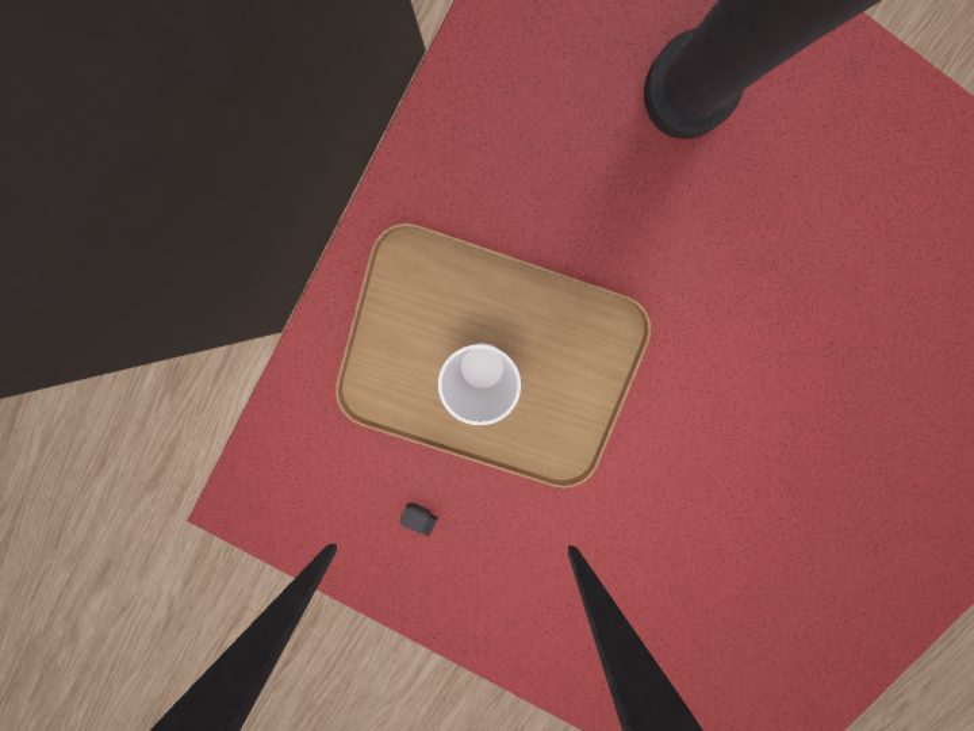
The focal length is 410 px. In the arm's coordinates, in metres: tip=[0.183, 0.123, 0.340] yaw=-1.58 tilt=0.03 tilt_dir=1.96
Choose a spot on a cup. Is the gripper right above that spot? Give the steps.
Cup: at (479, 385)
Going straight down, the gripper lands at: (481, 370)
Offset right in the image ≈ -0.003 m
Offset up in the image ≈ -0.017 m
Image right, in the arm's axes = (cos(yaw), sin(yaw)) = (cos(-1.58), sin(-1.58)) = (-0.009, -1.000)
Image up, in the arm's axes = (-sin(yaw), cos(yaw)) = (1.000, -0.009)
Move = offset right × image right + offset up × image up = -0.003 × (-0.009, -1.000) + (-0.017) × (1.000, -0.009) = (-0.017, 0.003) m
Goal = tip + move = (0.183, 0.123) + (-0.017, 0.003) = (0.166, 0.126) m
Distance to move = √((-0.017)² + 0.003²) = 0.017 m
Lined up (within 0.02 m)? 0.017 < 0.02, so yes
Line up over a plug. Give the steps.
Plug: at (418, 519)
Going straight down, the gripper lands at: (481, 370)
Offset right in the image ≈ -0.072 m
Offset up in the image ≈ -0.179 m
Image right, in the arm's axes = (cos(yaw), sin(yaw)) = (cos(-1.58), sin(-1.58)) = (-0.009, -1.000)
Image up, in the arm's axes = (-sin(yaw), cos(yaw)) = (1.000, -0.009)
Move = offset right × image right + offset up × image up = -0.072 × (-0.009, -1.000) + (-0.179) × (1.000, -0.009) = (-0.178, 0.074) m
Goal = tip + move = (0.183, 0.123) + (-0.178, 0.074) = (0.005, 0.197) m
Distance to move = √((-0.178)² + 0.074²) = 0.193 m
Lined up to begin with (within 0.02 m)? 0.193 ≥ 0.02, so no
